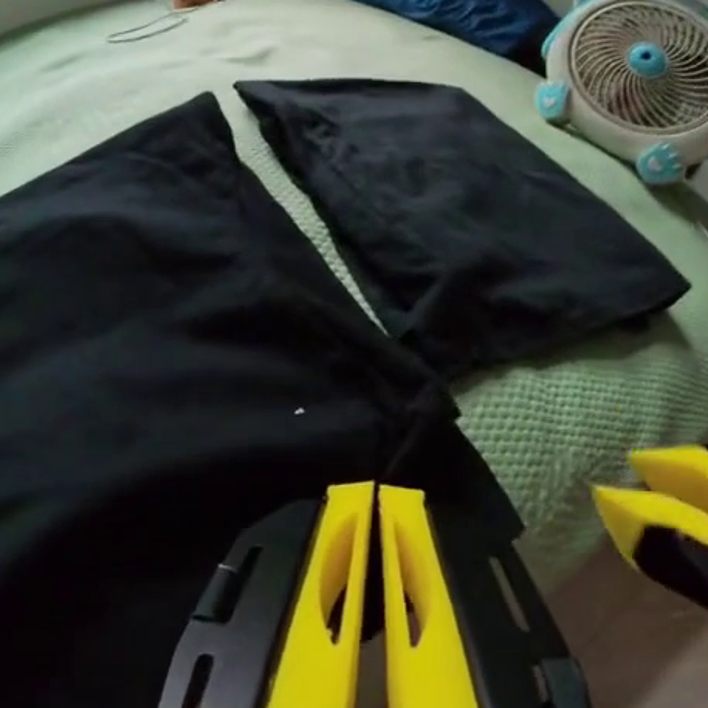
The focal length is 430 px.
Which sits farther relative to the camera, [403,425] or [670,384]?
[670,384]

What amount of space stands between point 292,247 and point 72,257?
142 mm

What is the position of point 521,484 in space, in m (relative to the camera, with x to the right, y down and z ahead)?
(0.102, 0.074, 0.242)

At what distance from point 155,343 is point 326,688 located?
20.0cm

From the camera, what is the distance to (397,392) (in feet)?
0.709

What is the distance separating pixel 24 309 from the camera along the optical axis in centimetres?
23.4

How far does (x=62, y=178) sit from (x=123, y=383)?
0.766 feet

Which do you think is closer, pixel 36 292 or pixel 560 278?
pixel 36 292

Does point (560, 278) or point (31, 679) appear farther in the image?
point (560, 278)

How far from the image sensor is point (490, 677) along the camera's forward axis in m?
0.057

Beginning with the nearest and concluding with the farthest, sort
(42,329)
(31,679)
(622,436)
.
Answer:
(31,679), (42,329), (622,436)

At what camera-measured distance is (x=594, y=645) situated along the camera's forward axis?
72.2cm

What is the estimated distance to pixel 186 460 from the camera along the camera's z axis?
0.172 m

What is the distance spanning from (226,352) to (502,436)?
0.163 m

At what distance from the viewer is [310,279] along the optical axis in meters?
0.248

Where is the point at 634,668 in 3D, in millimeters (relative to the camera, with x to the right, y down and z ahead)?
(683, 685, 695)

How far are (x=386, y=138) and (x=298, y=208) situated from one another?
0.408ft

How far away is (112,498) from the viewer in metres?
0.164

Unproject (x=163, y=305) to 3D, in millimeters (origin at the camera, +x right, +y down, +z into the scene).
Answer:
(-104, -32, 236)

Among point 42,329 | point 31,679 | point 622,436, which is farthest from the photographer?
point 622,436

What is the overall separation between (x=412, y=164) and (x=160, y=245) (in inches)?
8.17

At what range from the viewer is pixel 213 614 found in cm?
7.1

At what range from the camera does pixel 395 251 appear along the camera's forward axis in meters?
0.287
